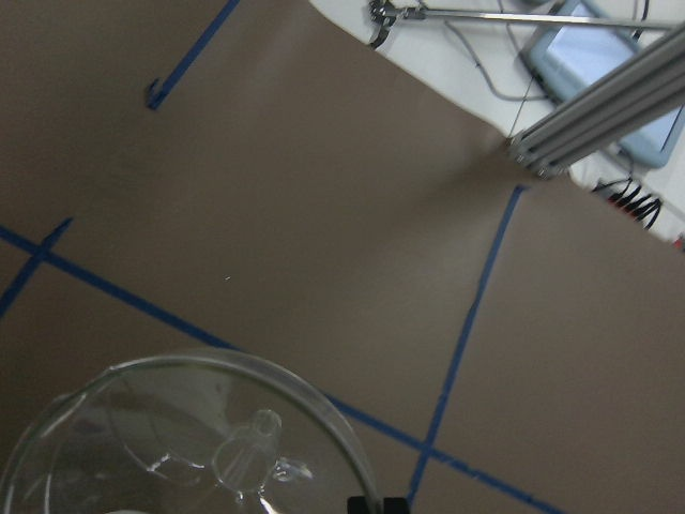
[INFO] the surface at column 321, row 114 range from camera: 57.4cm
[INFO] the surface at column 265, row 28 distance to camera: 56.7cm
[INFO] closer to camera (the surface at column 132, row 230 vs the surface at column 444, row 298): the surface at column 132, row 230
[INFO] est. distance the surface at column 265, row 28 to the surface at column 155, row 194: 22.4cm
